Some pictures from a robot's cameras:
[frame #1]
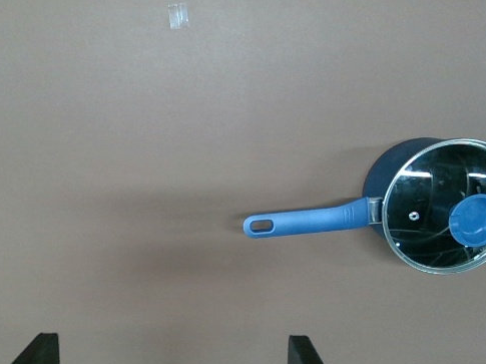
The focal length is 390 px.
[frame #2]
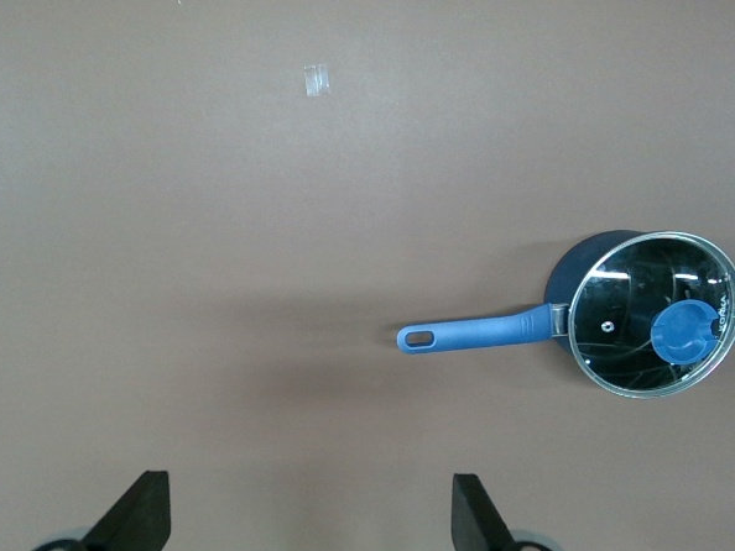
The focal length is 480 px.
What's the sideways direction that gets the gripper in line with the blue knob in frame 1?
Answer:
right
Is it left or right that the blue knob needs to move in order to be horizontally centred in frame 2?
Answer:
left
